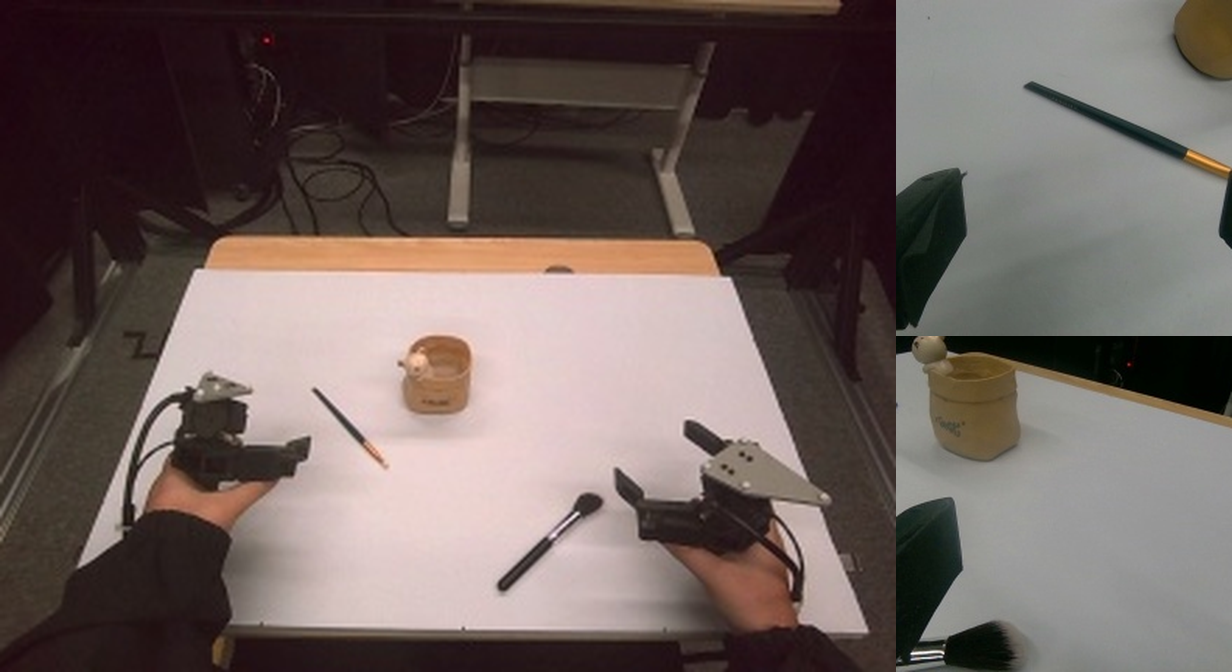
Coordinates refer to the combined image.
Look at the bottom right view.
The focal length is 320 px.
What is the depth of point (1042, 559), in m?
0.21
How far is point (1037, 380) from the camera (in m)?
0.50
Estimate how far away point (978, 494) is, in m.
0.26
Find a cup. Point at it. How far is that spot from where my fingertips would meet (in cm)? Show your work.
Where the fingertips would meet: at (1111, 514), depth ≈ 11.2 cm
Cup: at (974, 408), depth ≈ 26.8 cm
Ahead = object depth − fingertip depth = 26.8 − 11.2 = 15.6 cm
Right of the fingertips ≈ -10.3 cm
Down from the fingertips ≈ -8.0 cm
Total distance = √(ahead² + right² + down²) = √(15.6² + (-10.3)² + (-8.0)²) = 20.3 cm
